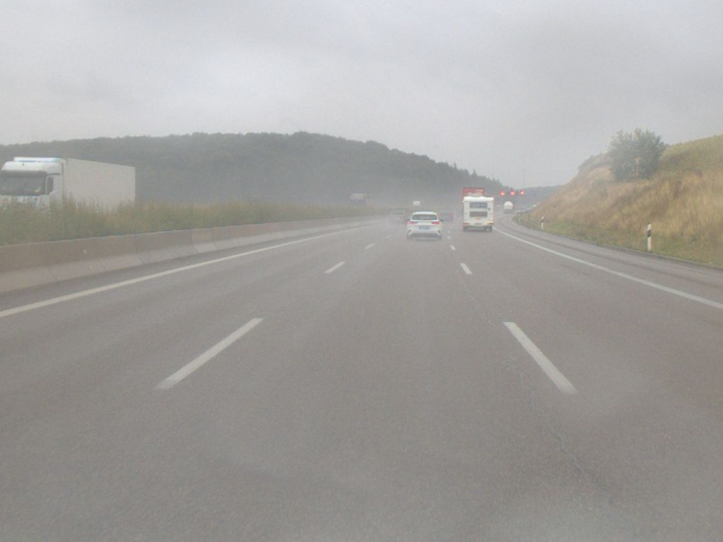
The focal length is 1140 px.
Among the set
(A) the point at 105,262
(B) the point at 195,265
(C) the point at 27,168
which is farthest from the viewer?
(C) the point at 27,168

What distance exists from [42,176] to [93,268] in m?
35.5

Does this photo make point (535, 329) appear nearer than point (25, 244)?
Yes

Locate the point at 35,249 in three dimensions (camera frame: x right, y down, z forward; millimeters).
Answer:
(-6114, -412, 21887)

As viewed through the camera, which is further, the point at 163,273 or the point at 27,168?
the point at 27,168

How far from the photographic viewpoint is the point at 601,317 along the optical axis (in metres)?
16.8

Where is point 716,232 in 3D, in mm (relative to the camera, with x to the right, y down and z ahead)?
(14169, -1471, 44868)

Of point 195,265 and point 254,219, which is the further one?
point 254,219

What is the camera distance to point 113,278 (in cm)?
2506

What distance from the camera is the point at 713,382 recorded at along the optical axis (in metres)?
10.2

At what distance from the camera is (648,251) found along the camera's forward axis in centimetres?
4349

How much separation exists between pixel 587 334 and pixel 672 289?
9060mm

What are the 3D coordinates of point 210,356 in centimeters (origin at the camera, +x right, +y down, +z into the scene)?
(-153, 83, 1190)

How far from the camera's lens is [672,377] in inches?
422

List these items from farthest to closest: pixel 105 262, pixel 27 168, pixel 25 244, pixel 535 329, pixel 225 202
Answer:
pixel 27 168, pixel 225 202, pixel 105 262, pixel 25 244, pixel 535 329

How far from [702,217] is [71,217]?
3284 centimetres

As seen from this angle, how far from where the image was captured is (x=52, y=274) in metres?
22.7

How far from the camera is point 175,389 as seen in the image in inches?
392

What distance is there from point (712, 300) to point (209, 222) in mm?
25819

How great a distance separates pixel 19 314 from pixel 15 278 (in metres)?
3.76

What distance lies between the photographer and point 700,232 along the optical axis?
4835 centimetres

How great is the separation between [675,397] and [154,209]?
88.1 ft

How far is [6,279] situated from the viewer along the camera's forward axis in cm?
2024
